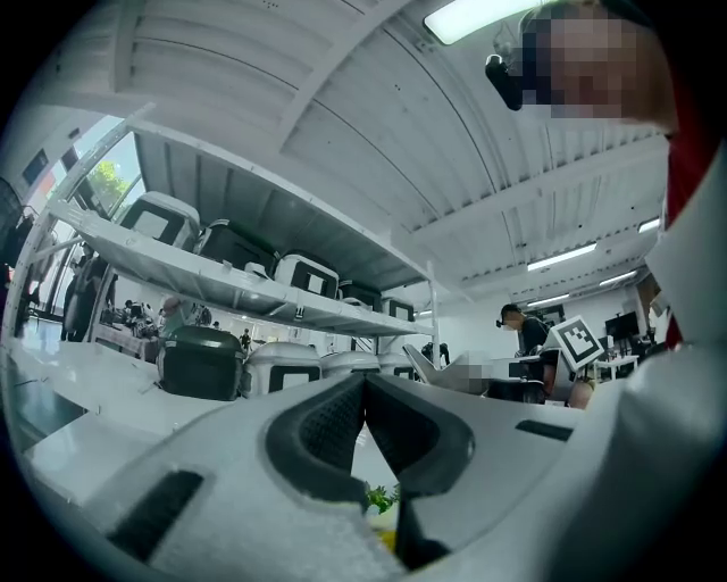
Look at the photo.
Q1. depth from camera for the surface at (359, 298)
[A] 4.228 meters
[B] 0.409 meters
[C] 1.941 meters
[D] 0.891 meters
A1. D

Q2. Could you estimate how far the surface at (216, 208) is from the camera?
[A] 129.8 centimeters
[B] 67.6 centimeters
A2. B

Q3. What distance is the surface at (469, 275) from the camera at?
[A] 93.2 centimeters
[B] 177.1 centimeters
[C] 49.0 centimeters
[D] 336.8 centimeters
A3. D

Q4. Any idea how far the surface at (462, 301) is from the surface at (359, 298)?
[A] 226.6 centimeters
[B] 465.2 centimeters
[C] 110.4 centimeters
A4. B

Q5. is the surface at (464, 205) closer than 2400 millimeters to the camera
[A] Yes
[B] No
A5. A

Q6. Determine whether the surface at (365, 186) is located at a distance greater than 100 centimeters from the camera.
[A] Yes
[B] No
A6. A

